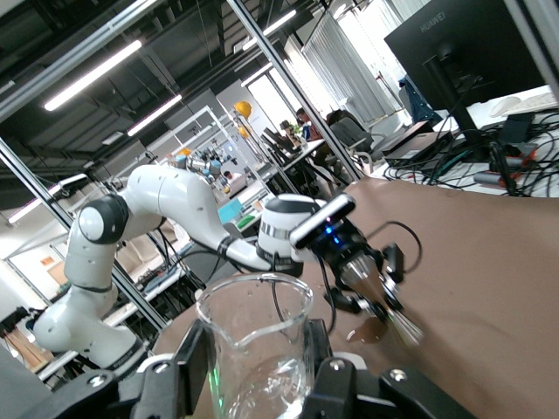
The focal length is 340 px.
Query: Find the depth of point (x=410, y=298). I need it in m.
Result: Approximately 0.656 meters.
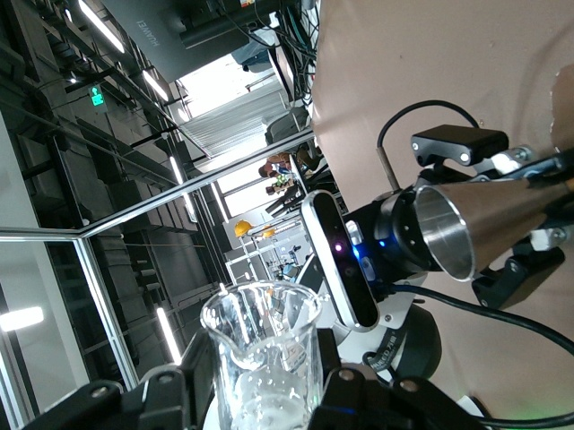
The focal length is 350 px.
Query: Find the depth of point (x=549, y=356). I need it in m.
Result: Approximately 0.440 meters.
